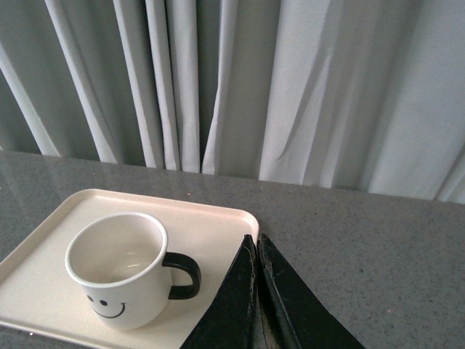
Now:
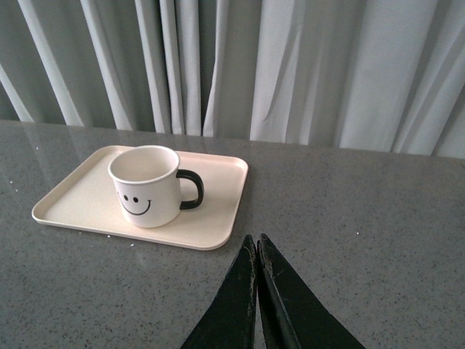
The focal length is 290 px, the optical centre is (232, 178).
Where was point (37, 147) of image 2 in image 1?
[0, 187]
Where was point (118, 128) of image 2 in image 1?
[101, 160]
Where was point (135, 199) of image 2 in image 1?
[103, 303]
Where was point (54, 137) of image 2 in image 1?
[22, 172]
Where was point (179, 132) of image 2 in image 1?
[174, 168]
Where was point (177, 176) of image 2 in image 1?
[164, 264]
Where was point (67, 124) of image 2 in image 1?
[42, 153]
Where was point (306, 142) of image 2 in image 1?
[328, 185]
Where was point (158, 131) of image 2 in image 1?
[148, 166]
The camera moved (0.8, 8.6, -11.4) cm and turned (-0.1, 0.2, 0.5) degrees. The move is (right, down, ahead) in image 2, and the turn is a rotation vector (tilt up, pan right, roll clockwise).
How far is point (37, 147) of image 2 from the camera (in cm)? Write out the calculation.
Match in image 1: (0, 187)
Lens distortion: small
With the camera's turn undone = (0, 187) rotated by (0.1, -0.2, -0.5) degrees = (-2, 189)
Disparity in y = 189 − 147 = 42 px
Pixels from centre = 189 − 178 = 11 px
Depth = (focal length × move down − pixels from centre × move ahead) ÷ disparity = (290 × 8.6 − 11 × (-11.4)) ÷ 42 = (2494 − (-125.4)) ÷ 42 = 2619.4 ÷ 42 = 62.4 cm
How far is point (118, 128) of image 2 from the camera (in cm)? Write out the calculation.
Match in image 1: (101, 160)
Lens distortion: small
With the camera's turn undone = (101, 160) rotated by (0.1, -0.2, -0.5) degrees = (100, 161)
Disparity in y = 161 − 128 = 33 px
Pixels from centre = 161 − 178 = -17 px
Depth = (focal length × move down − pixels from centre × move ahead) ÷ disparity = (290 × 8.6 − (-17) × (-11.4)) ÷ 33 = (2494 − 193.8) ÷ 33 = 2300.2 ÷ 33 = 69.7 cm
